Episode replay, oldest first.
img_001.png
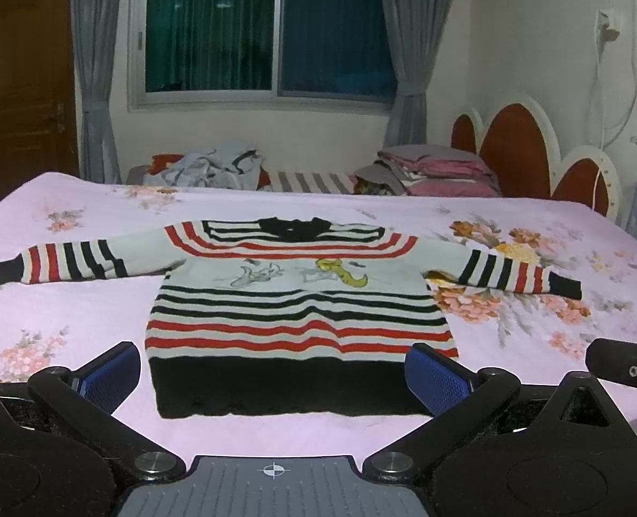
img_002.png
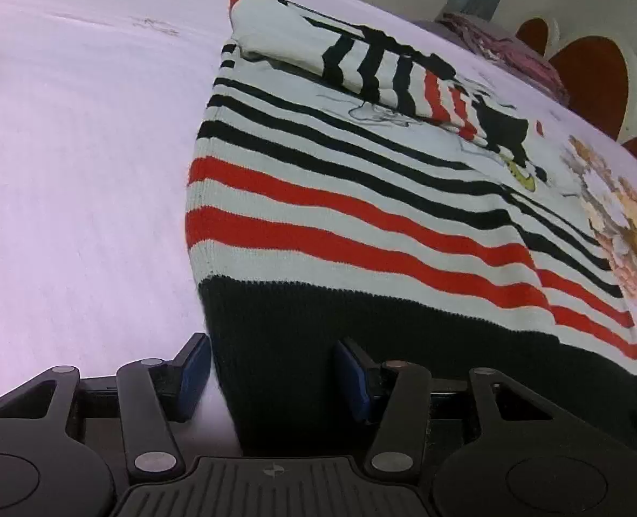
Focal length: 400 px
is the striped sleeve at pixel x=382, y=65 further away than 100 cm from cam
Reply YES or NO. NO
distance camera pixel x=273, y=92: 28.5 cm
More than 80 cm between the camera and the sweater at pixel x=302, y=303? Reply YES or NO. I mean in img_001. NO
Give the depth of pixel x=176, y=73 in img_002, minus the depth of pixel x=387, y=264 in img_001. -48.9 cm
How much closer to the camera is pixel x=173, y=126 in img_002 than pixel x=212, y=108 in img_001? 201.5 cm
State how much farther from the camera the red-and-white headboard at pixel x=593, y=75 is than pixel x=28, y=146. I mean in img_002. 117.9 cm
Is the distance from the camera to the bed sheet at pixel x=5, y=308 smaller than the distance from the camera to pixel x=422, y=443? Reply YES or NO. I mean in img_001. NO
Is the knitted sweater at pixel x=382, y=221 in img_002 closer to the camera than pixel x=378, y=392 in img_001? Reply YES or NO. YES
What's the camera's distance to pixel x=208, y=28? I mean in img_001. 206.9 cm
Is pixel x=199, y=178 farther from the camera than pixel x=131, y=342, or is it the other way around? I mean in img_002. Pixel x=199, y=178
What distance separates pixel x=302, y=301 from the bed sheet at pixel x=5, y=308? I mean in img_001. 46.9 cm
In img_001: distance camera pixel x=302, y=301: 60.5 cm
